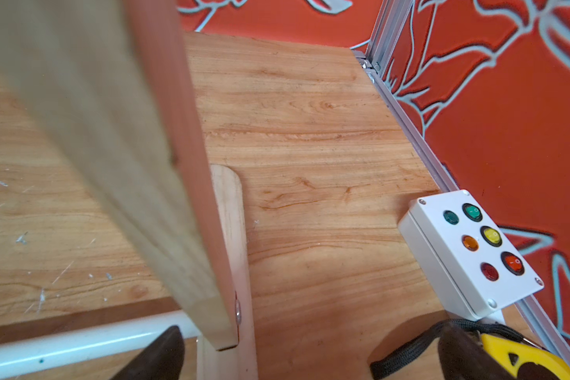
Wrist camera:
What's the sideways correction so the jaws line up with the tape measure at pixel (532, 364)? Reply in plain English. My estimate is 5.0 in right.
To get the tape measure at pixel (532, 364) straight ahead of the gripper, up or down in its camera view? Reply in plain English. Down, in the camera frame.
